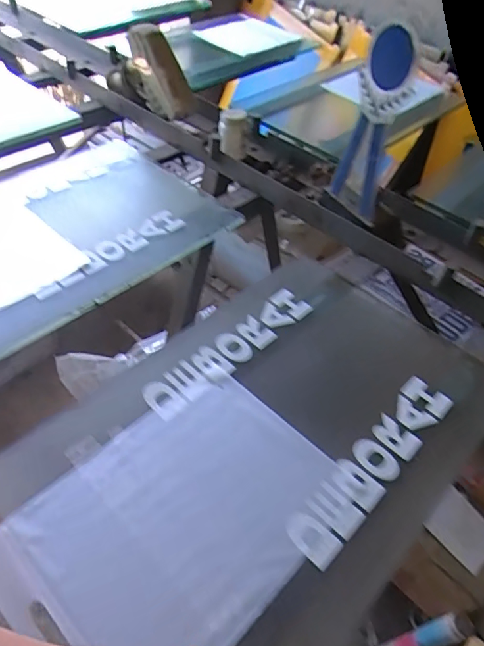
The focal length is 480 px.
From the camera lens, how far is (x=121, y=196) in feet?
3.31

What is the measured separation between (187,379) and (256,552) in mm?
242

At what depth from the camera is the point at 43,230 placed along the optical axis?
94.1cm

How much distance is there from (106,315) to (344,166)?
1.06 metres

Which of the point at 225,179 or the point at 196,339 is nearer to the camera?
the point at 196,339

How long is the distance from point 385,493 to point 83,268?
57.0 cm

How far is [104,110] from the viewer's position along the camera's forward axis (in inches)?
48.70

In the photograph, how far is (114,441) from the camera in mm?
582

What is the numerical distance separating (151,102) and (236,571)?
1.11m

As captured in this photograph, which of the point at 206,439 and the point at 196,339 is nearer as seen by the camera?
the point at 206,439

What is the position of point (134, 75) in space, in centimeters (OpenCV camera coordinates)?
(-28.8, -66.1, 128.2)

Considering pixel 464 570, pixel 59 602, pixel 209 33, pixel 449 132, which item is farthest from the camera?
pixel 449 132

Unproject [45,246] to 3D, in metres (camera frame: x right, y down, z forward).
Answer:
(-0.398, -0.155, 0.972)

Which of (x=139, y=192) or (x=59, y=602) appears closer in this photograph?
(x=59, y=602)

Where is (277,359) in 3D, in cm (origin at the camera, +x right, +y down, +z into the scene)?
(5.2, 5.3, 69.3)

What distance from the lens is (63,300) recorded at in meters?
0.76

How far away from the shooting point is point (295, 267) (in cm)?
85.6

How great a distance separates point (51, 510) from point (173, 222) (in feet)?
1.82

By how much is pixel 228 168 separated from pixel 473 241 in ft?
1.74

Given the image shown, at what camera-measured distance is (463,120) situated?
1.79 metres

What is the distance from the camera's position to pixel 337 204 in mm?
937

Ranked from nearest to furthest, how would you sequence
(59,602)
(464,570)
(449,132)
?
(59,602)
(464,570)
(449,132)

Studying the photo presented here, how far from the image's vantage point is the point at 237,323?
0.73m
